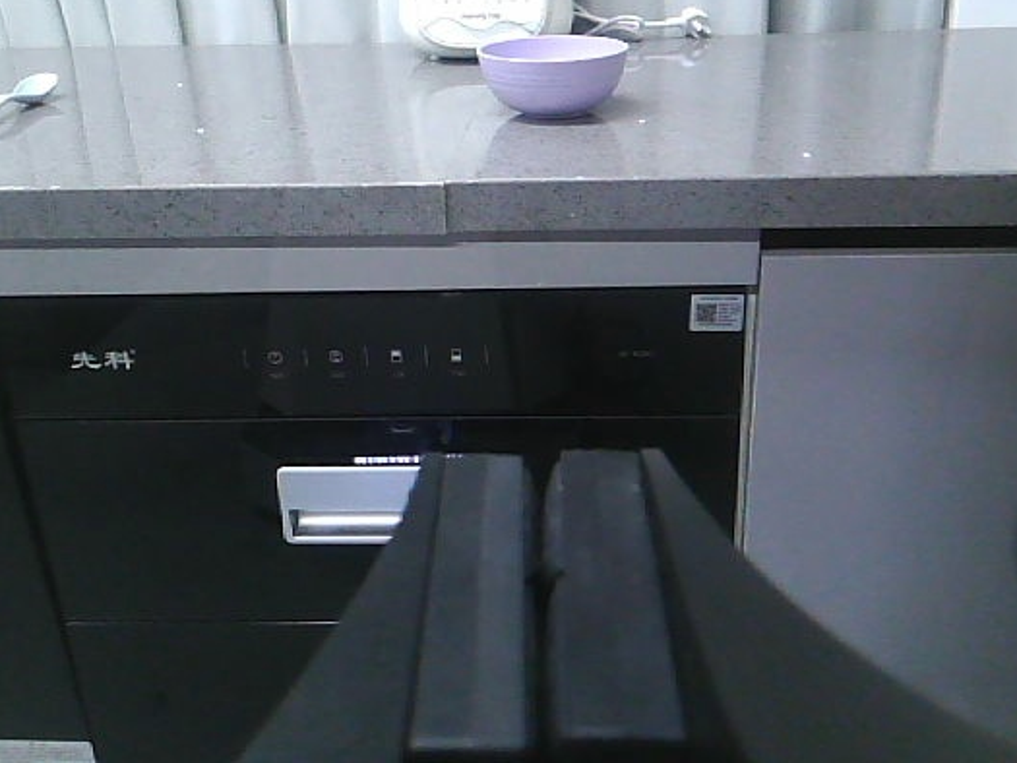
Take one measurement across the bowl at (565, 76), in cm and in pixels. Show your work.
Physical span ≈ 11.7 cm
Edge pixels: (485, 76), (620, 76)
Span in the image = 620 − 485 = 135 px
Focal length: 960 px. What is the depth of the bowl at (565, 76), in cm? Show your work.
Distance = focal length × physical span ÷ span in the image = 960 × 11.7 ÷ 135 = 83.2 cm
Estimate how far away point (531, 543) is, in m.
0.10
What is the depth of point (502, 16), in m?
1.08
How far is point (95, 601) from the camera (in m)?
0.85
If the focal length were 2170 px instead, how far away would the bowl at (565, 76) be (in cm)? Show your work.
Distance = focal length × physical span ÷ span in the image = 2170 × 11.7 ÷ 135 = 188.1 cm
